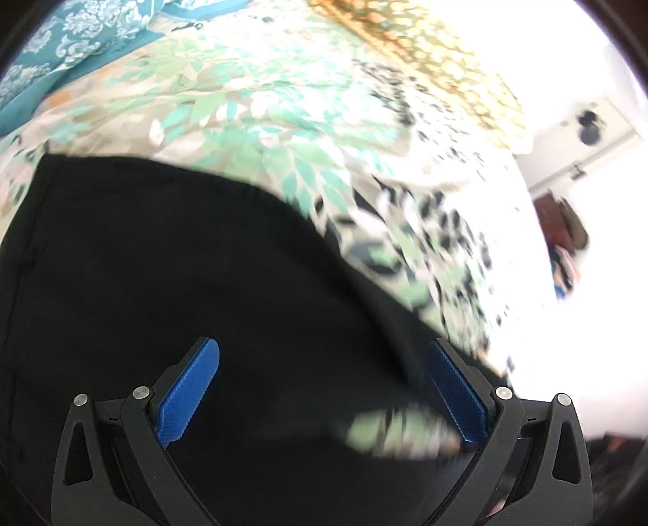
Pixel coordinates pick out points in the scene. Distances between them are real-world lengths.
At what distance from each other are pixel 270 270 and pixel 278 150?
14.2 centimetres

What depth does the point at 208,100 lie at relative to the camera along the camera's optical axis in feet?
0.73

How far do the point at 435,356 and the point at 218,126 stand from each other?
11.02 inches

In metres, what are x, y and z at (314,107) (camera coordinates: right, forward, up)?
(-0.009, 0.303, 0.228)

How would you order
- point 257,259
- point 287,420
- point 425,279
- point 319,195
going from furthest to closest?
point 425,279
point 319,195
point 257,259
point 287,420

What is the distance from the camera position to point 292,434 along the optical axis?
157 mm

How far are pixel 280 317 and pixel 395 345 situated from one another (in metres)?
0.11

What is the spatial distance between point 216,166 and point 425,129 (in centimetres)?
47.0

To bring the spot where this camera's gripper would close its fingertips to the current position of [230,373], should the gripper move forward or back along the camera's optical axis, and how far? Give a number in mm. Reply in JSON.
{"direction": "forward", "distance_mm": 24}

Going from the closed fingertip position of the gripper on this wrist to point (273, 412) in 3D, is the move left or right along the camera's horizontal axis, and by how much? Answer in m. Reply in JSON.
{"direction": "left", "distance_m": 0.034}

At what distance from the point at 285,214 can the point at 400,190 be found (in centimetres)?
19.3

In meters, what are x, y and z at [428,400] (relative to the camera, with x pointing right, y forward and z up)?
(0.117, 0.226, -0.144)

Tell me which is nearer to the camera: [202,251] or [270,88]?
[202,251]

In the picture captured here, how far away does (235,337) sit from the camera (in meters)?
0.17

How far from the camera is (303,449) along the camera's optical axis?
0.509ft

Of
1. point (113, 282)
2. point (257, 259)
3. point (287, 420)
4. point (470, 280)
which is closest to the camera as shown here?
point (113, 282)

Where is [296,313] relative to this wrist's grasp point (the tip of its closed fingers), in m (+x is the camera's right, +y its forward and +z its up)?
(-0.019, 0.064, -0.001)

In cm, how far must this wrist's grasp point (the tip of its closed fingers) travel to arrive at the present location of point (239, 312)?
7.1

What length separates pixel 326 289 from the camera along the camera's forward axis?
0.21 metres

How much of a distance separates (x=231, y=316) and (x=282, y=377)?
0.190 ft

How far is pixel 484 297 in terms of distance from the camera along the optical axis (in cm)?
35.2

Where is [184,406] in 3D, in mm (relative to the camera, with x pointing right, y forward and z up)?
(-49, 71, -50)

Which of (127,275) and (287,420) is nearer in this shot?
(127,275)

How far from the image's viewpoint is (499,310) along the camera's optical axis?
36.9cm

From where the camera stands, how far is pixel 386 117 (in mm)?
395

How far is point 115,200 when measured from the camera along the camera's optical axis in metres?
0.14

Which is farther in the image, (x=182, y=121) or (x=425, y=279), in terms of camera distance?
(x=425, y=279)
